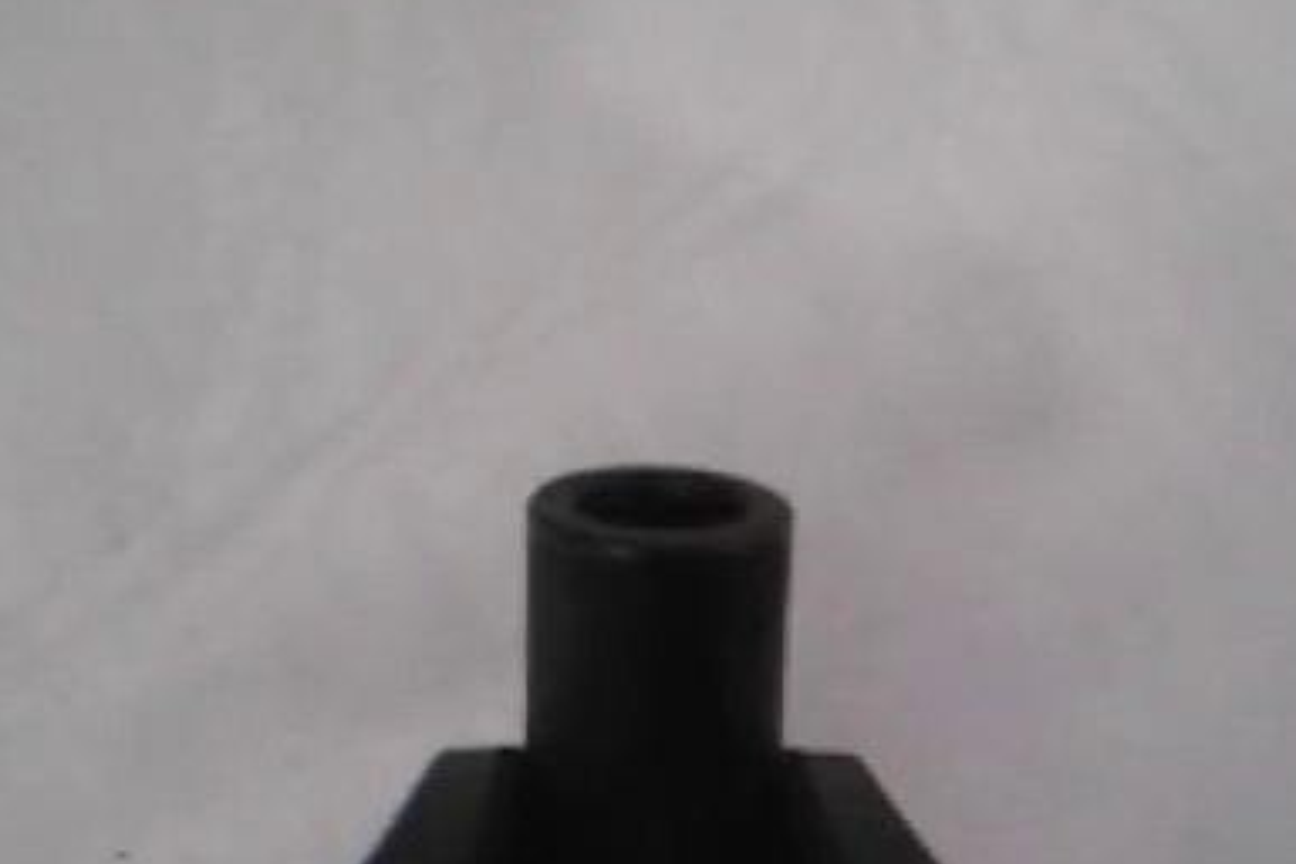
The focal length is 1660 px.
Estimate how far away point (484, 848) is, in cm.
9.8
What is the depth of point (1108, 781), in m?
0.200
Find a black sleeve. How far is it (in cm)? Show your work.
Pixel: (659, 599)
Opposite edges: (528, 740), (781, 744)
Span in pixels = sqrt((781 - 528)^2 + (744 - 740)^2) = 253 px
Physical span: about 1.7 cm
Depth = focal length * physical span / span in pixels = 1660 * 1.7 / 253 = 11.2 cm
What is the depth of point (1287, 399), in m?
0.209
